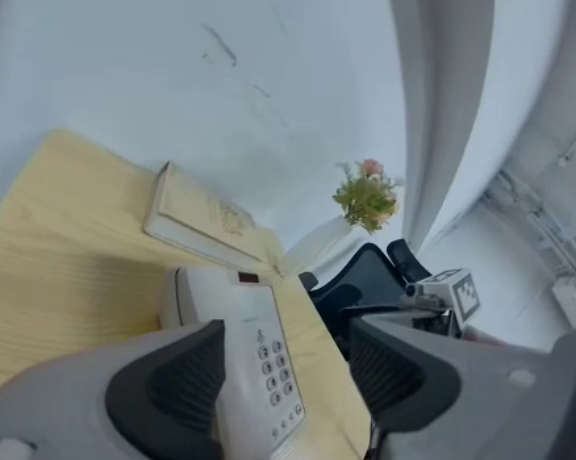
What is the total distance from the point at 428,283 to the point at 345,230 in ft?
0.782

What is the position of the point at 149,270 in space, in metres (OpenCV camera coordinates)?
(-0.172, 0.050, 0.217)

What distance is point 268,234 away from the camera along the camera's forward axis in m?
0.614

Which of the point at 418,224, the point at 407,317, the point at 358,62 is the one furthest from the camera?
the point at 418,224

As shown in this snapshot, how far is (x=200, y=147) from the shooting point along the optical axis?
34.9 cm

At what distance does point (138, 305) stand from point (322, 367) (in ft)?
1.264

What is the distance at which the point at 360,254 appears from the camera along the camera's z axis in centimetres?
112.1

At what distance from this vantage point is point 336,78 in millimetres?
356

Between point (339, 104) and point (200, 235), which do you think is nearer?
point (200, 235)

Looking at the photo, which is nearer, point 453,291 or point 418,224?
point 453,291

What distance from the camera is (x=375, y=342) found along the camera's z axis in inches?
2.69

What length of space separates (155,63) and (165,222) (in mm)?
241

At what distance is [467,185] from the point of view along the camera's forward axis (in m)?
1.029

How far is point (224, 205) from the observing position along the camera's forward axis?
39.4 cm

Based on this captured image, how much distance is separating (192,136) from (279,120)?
0.177 meters

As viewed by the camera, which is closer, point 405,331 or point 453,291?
point 405,331

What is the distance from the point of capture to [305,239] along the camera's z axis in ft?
1.645

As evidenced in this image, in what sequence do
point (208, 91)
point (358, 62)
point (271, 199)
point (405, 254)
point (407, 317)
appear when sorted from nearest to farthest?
point (407, 317) < point (208, 91) < point (358, 62) < point (271, 199) < point (405, 254)

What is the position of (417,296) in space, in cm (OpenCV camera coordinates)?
(17.9, 9.3, 23.9)

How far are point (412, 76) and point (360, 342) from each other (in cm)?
67.2

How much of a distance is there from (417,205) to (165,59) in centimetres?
157.0

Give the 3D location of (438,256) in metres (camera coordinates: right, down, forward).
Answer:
(2.289, 0.424, 2.578)

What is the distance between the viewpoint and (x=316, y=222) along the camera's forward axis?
757mm
